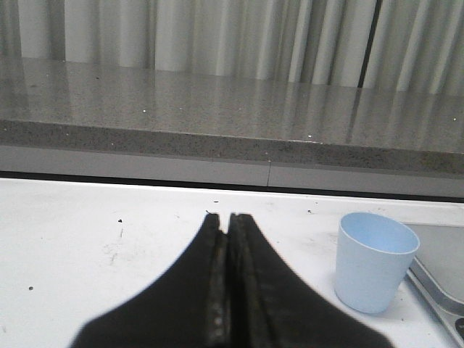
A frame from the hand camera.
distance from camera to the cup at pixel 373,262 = 0.338m
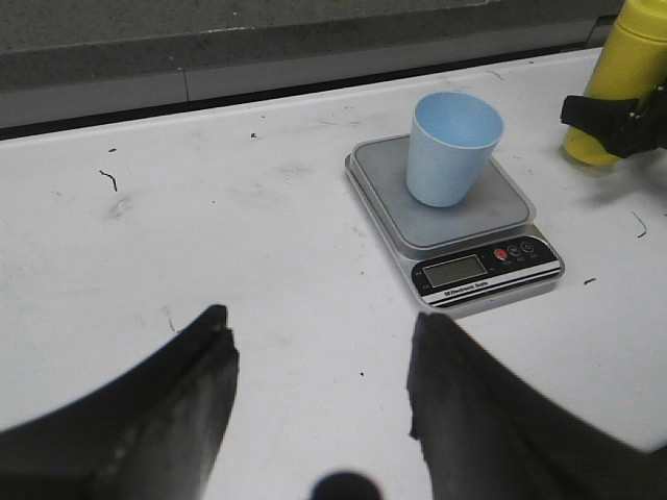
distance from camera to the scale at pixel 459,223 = 0.462m
